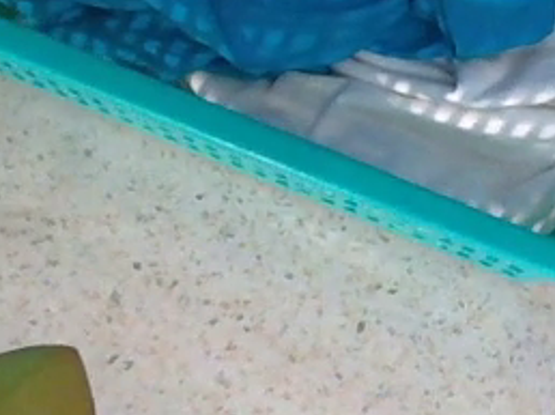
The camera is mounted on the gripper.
1. How far apart, point to point, are pixel (160, 265) and pixel (394, 379) in inches? No need to be exact.
About 4 inches, straight-line.
2. what depth is pixel (160, 237) at
In inches, please. No need to be exact.
That's 15 inches.
3. I want to know how far pixel (478, 401) is from the camera. In inches, please. No need to be exact.
14 inches from the camera.
4. What distance is pixel (343, 265) from the camera at in inches? No need to be exact.
That's 15 inches.
5. What is the depth value of pixel (160, 265) in inches? No need to be exact.
It's about 15 inches away.
